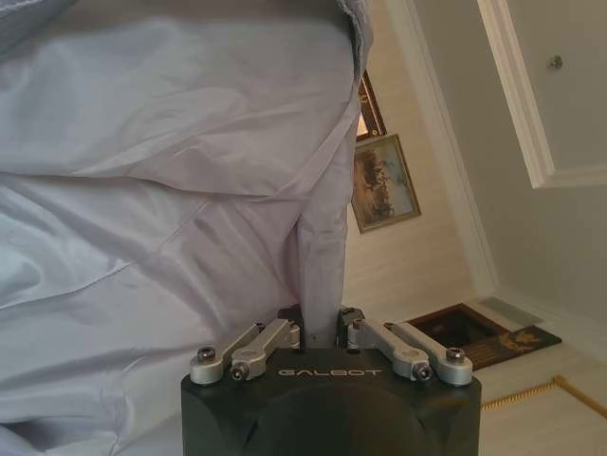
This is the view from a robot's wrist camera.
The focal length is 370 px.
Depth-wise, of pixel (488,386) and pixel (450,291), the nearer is pixel (488,386).
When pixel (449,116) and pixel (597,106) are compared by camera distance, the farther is pixel (449,116).
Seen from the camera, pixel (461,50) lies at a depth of 294 cm.
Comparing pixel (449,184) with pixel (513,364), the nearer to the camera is pixel (513,364).
